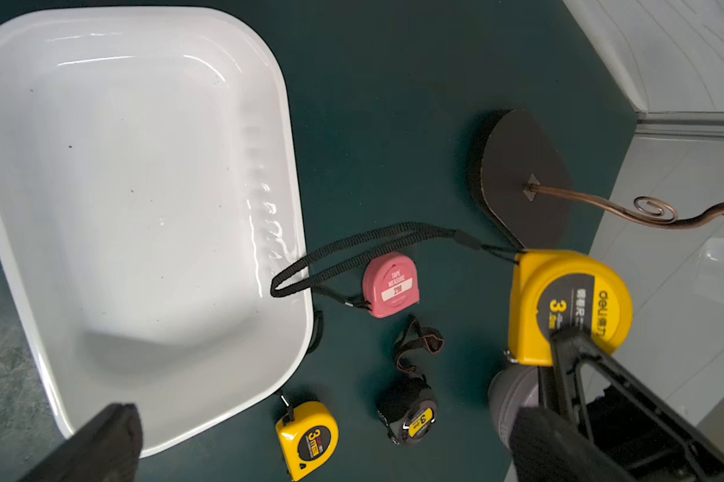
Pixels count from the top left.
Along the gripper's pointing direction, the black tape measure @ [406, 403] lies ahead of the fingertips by 22 cm.
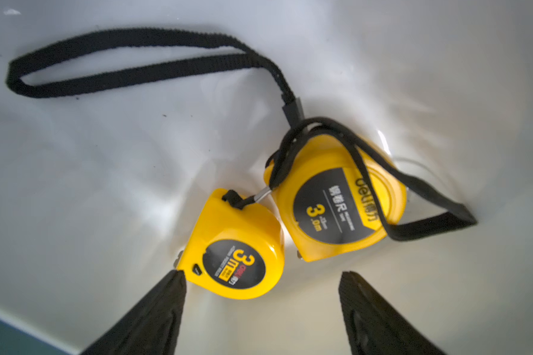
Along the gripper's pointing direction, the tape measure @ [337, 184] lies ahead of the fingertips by 1 cm.
